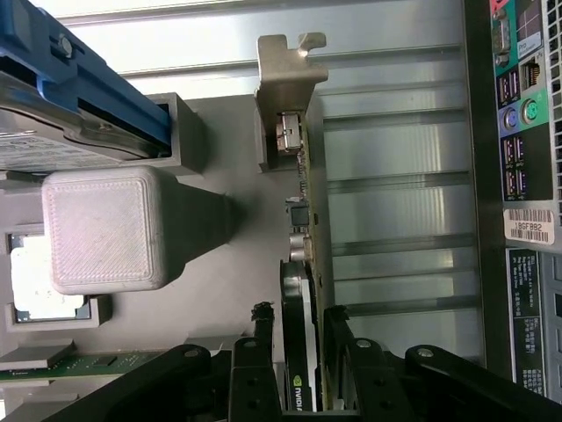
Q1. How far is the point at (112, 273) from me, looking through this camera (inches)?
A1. 3.0in.

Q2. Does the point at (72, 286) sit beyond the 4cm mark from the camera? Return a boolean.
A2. True

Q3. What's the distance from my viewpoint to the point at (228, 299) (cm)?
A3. 21.7cm.

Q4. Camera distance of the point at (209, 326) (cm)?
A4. 21.8cm.

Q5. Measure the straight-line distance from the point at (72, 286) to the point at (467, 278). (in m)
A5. 0.217m.

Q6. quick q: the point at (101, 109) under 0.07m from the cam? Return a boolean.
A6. False

